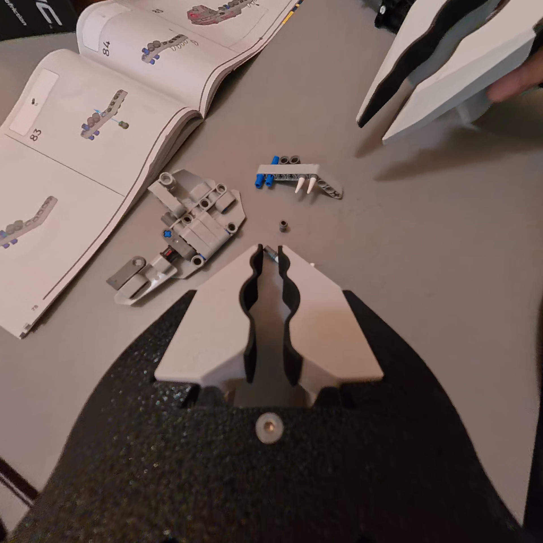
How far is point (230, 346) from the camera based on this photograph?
2.85 inches

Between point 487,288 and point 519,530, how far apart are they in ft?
0.52

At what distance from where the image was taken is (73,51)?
0.663 ft

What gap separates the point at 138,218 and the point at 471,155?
0.26 m

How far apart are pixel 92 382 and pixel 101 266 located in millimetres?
72

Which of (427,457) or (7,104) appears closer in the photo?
(427,457)

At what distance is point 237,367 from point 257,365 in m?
0.08

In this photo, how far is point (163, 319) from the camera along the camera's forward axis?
3.24 inches

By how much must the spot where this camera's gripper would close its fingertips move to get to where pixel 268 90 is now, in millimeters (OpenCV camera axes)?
(-3, -143, 44)

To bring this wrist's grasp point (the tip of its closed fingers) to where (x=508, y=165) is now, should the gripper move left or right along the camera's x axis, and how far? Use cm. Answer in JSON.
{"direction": "right", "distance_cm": 18.9}

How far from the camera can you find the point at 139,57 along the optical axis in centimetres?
18.2

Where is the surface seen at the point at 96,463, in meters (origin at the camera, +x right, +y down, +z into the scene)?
(-0.036, 0.040, 0.047)

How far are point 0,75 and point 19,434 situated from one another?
0.912ft

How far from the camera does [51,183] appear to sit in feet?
0.54

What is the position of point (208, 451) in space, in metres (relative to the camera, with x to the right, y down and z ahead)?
(-0.013, 0.037, 0.046)

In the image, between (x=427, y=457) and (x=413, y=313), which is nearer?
(x=427, y=457)

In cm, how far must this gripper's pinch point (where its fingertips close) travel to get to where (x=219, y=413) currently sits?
11.2

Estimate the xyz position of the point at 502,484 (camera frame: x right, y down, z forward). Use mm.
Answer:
(127, 117, 126)

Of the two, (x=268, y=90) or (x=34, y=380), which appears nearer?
(x=34, y=380)

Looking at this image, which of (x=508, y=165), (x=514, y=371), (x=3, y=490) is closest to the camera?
(x=3, y=490)

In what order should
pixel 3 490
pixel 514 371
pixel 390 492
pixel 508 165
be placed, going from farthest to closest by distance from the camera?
1. pixel 508 165
2. pixel 514 371
3. pixel 3 490
4. pixel 390 492

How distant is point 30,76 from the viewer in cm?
19.3

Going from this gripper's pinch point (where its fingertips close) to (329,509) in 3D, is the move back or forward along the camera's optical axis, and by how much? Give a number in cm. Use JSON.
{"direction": "back", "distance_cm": 11.3}

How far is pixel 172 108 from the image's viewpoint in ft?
0.55

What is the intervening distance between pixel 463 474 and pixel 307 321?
0.05m

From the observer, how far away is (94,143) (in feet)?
0.55

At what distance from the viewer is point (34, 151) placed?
0.17m
